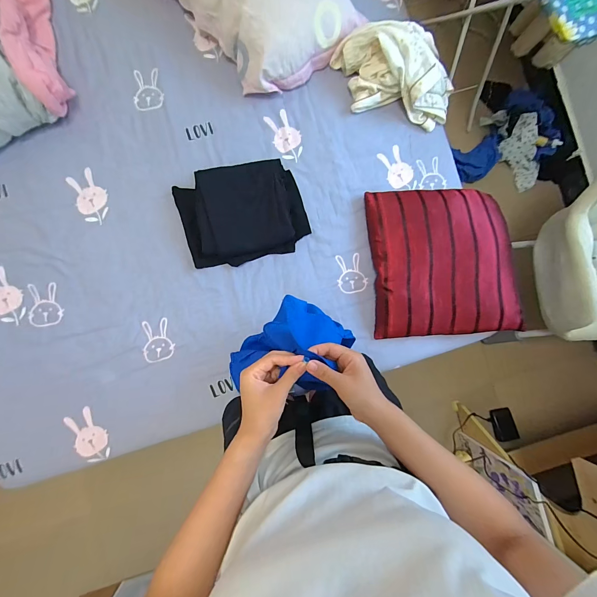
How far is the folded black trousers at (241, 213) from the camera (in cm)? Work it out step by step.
Opposite edges: (183, 228), (301, 197)
True size: about 34.3 cm
Size in pixels = sqrt((301 - 183)^2 + (228 - 197)^2) = 122 px
Focal length: about 300 px
Distance = focal length * true size / size in pixels = 300 * 34.3 / 122 = 84.3 cm
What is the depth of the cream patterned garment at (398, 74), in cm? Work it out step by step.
Opposite edges: (331, 67), (444, 67)
True size: about 32.4 cm
Size in pixels = 444 - 331 = 113 px
Distance = focal length * true size / size in pixels = 300 * 32.4 / 113 = 86.0 cm
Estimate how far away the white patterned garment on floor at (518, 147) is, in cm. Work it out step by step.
Opposite edges: (521, 114), (520, 192)
True size: about 35.0 cm
Size in pixels = sqrt((521 - 520)^2 + (192 - 114)^2) = 78 px
Distance = focal length * true size / size in pixels = 300 * 35.0 / 78 = 134.6 cm
